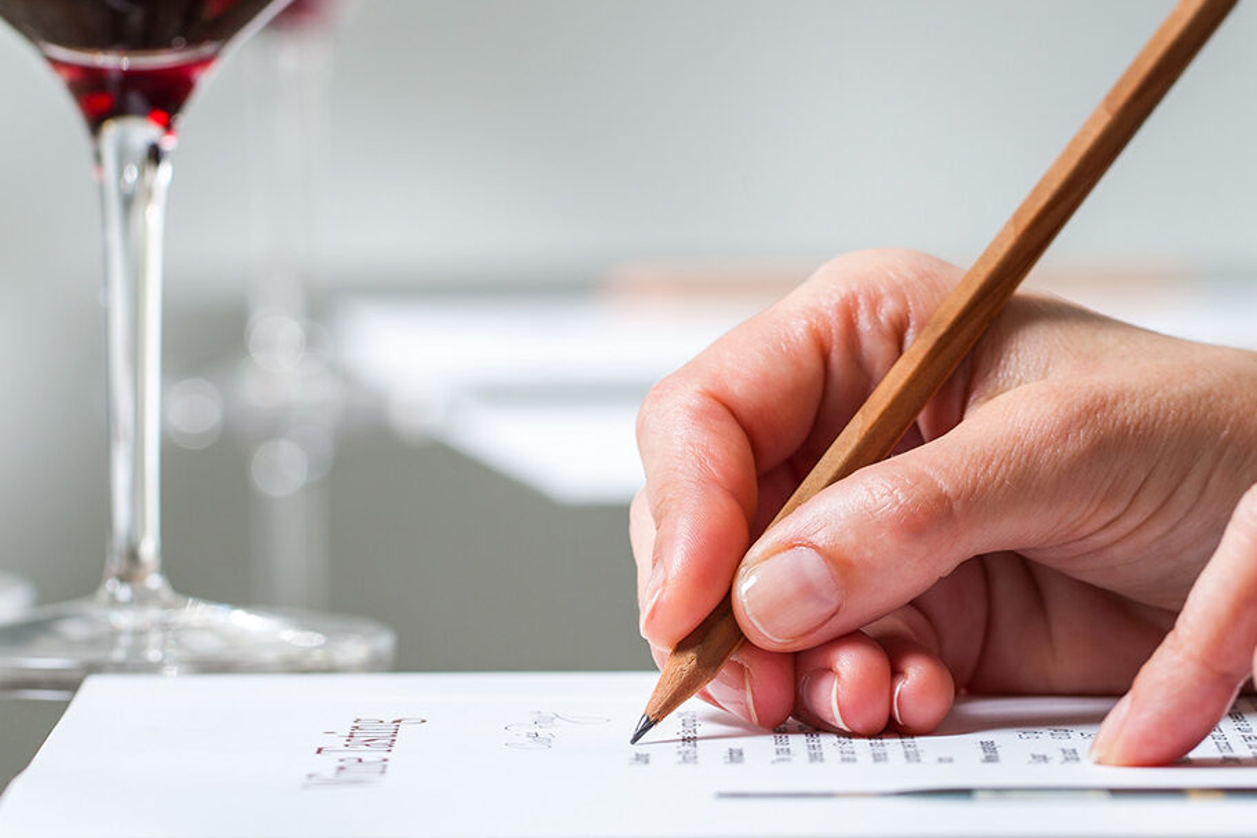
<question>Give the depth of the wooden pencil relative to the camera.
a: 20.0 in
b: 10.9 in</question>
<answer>a</answer>
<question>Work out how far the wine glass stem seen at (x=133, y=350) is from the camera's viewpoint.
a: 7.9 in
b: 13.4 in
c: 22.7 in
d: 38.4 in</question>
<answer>c</answer>
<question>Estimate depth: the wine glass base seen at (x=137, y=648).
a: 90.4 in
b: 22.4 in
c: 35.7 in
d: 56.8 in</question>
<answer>b</answer>
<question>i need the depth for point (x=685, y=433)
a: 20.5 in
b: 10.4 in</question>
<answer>a</answer>
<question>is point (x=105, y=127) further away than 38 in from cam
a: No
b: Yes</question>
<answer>a</answer>
